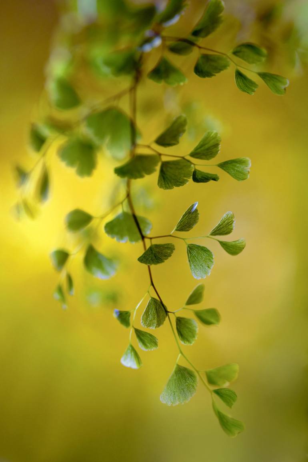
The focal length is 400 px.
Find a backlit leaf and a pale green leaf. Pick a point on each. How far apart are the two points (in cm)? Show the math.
Backlit leaf: at (179, 387), depth ~ 10.3 cm
Pale green leaf: at (127, 227), depth ~ 11.9 cm
Gap across the image ~ 4.4 cm
Depth gap = 11.9 - 10.3 = 1.6 cm
Straight-line distance = sqrt(gap across the image**2 + depth gap**2) = sqrt(4.4**2 + 1.6**2) = 4.7 cm
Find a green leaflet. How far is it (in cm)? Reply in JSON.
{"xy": [111, 131], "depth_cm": 13.7}
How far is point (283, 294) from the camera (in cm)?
19.0
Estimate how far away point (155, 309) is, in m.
0.102
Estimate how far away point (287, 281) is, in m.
0.190
